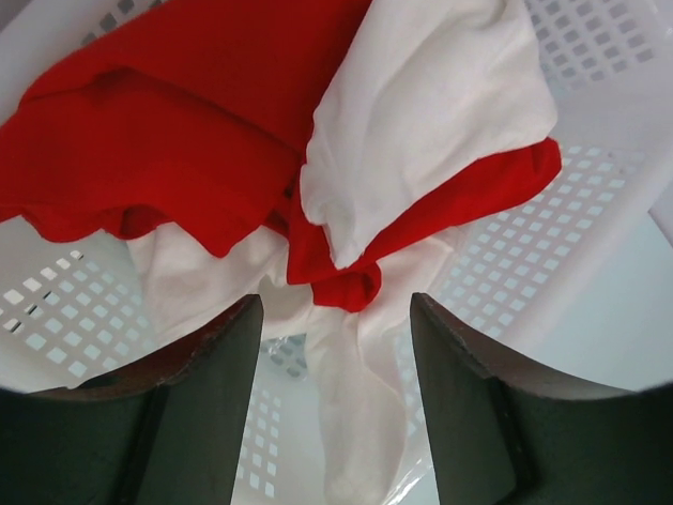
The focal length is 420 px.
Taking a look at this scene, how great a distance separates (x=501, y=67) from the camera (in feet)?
0.766

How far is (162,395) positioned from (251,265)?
0.172m

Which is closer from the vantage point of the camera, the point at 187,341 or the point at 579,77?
the point at 187,341

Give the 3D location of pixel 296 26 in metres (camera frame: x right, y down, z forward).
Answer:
(-0.018, -0.103, 0.191)

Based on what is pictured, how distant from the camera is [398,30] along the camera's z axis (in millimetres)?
201

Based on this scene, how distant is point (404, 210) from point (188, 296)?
0.123 metres

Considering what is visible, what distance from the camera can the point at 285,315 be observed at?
0.260 metres

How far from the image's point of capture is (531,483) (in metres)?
0.065

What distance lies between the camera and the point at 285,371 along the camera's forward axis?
299mm

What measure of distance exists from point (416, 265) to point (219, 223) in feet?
0.422

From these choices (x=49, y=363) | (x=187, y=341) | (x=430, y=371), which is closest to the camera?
(x=187, y=341)

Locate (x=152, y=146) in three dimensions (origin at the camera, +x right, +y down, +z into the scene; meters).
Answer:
(-0.079, -0.045, 0.179)

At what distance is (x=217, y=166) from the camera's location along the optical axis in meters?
0.191

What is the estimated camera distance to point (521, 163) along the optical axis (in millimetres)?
251

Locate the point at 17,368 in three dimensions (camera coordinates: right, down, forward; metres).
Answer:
(-0.135, 0.049, 0.177)

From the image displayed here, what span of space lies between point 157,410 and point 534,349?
220 millimetres

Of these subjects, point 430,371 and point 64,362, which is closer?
point 430,371

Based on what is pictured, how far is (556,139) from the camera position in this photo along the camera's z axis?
0.288 metres

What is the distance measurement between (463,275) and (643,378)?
24.6cm

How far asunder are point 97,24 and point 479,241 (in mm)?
248

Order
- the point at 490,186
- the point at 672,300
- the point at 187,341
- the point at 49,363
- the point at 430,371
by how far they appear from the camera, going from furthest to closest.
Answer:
the point at 672,300 > the point at 490,186 > the point at 49,363 > the point at 430,371 > the point at 187,341

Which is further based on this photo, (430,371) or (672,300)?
(672,300)

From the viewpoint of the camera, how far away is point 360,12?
0.676ft
